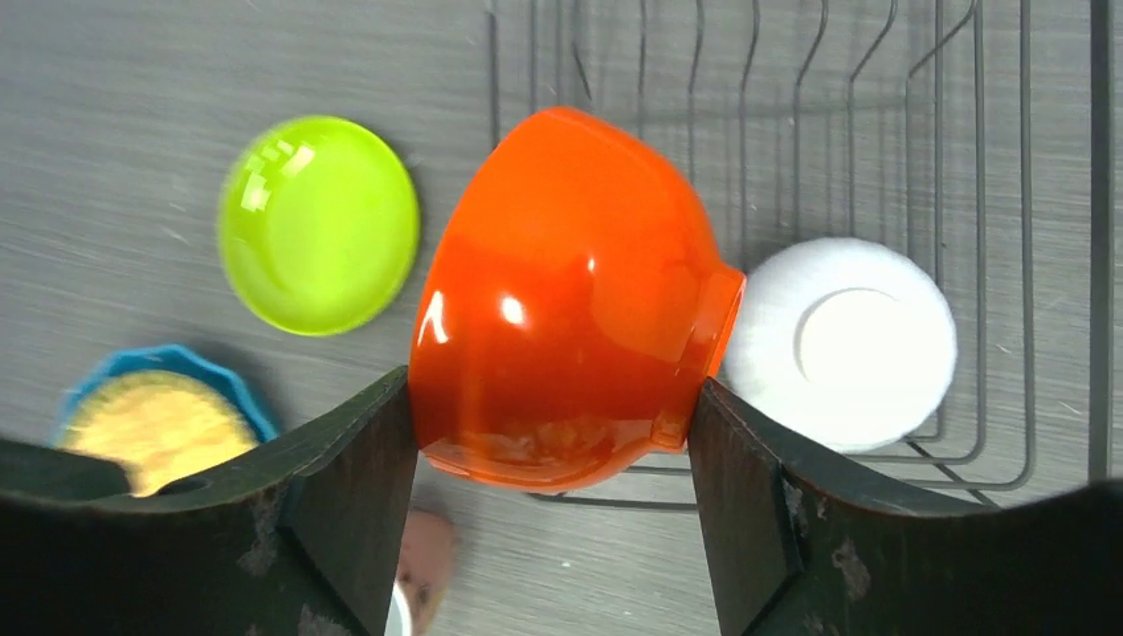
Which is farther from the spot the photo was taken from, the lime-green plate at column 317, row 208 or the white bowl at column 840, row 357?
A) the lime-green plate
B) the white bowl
A)
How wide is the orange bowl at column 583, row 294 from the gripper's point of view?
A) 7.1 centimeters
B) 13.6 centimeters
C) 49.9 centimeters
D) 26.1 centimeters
A)
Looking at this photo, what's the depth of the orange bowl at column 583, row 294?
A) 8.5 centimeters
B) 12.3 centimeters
B)
